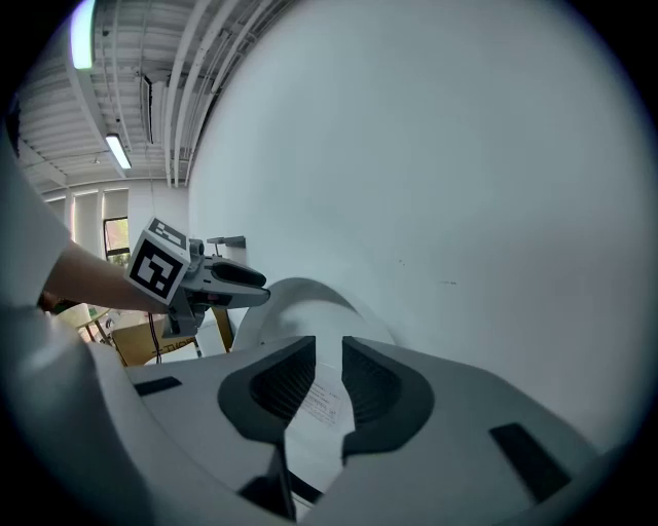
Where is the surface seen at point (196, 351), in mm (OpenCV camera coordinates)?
(-819, 560, 709)

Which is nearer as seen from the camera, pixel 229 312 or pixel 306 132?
pixel 306 132

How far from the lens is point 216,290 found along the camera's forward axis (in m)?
0.175

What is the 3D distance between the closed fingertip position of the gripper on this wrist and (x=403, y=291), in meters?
0.162

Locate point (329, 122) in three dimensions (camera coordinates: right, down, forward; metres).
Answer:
(0.001, -0.282, 0.253)

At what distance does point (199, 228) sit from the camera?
1463 millimetres

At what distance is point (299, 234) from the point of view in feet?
1.142

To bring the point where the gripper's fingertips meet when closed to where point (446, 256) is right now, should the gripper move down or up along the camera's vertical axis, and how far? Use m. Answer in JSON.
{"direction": "up", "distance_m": 0.060}

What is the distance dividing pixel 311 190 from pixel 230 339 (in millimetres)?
1035

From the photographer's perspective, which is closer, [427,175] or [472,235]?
[472,235]

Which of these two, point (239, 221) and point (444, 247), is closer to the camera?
point (444, 247)

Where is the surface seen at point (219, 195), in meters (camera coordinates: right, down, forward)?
(-0.647, -0.390, 0.768)

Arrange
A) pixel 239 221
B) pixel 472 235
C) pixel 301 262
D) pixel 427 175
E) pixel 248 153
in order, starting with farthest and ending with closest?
pixel 239 221, pixel 248 153, pixel 301 262, pixel 427 175, pixel 472 235

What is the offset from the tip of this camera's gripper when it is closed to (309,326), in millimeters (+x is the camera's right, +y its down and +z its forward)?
(-26, 57, 146)

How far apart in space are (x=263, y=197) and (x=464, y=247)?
1.611 feet

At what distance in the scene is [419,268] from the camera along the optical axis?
199 millimetres

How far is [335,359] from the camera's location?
0.219m

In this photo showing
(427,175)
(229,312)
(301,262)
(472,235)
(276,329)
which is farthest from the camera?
(229,312)

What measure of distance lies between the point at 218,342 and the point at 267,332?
59.6 cm

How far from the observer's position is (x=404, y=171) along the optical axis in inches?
7.52

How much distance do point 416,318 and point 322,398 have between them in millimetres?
212

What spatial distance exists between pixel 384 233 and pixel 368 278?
3.08 inches

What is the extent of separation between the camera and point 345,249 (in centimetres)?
27.4

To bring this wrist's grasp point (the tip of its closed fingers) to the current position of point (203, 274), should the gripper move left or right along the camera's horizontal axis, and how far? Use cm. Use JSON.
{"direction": "left", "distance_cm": 16.9}

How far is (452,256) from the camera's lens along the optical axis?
16.9 cm

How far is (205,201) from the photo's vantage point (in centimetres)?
113.1

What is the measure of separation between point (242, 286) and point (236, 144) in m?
0.745
